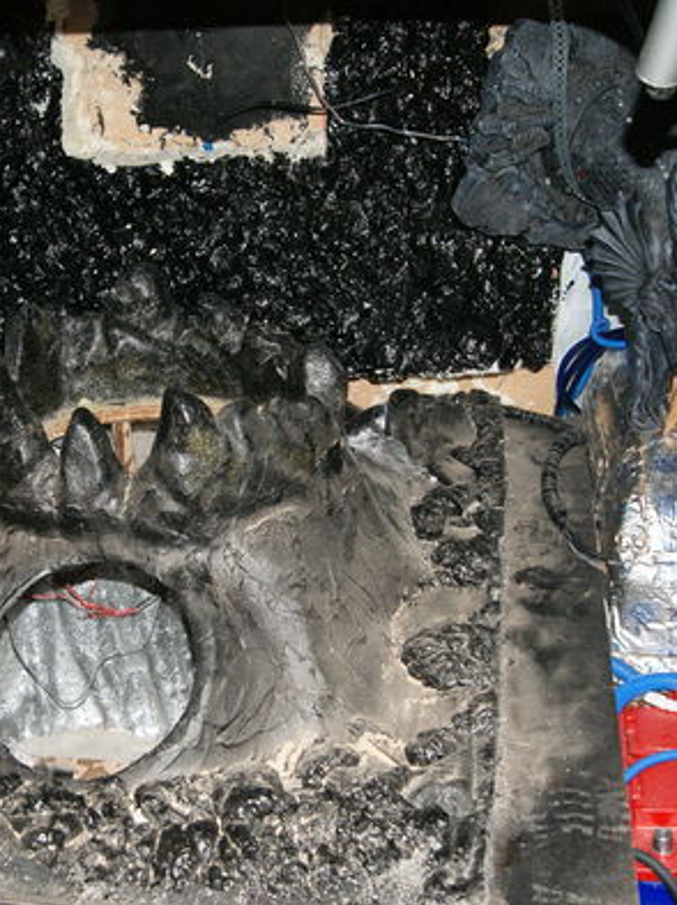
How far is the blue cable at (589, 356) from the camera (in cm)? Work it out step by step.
Opposite edges: (603, 295), (556, 414)
Actual span: about 22.3 cm
Span in pixels = sqrt((603 - 556)^2 + (414 - 295)^2) = 128 px
Focal length: about 1100 px
Distance from the camera = focal length * actual span / span in pixels = 1100 * 22.3 / 128 = 191.6 cm
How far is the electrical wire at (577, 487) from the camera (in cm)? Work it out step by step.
Opposite edges: (563, 423), (578, 555)
Actual span: about 19.3 cm
Span in pixels = sqrt((578 - 563)^2 + (555 - 423)^2) = 133 px
Distance from the camera = focal length * actual span / span in pixels = 1100 * 19.3 / 133 = 159.6 cm
